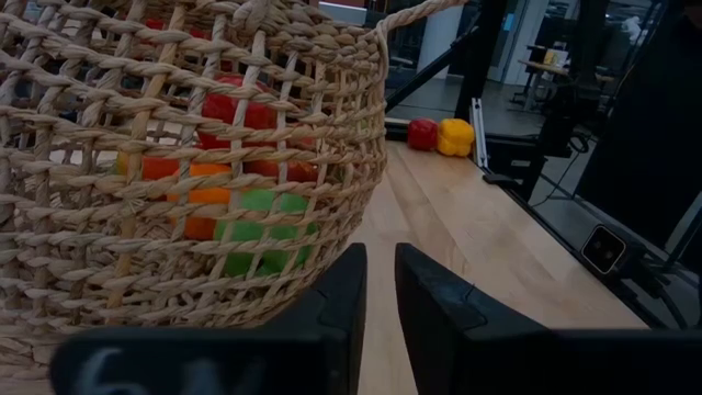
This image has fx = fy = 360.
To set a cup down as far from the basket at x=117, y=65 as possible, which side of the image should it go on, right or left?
right
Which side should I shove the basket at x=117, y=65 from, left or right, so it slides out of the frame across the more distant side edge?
left
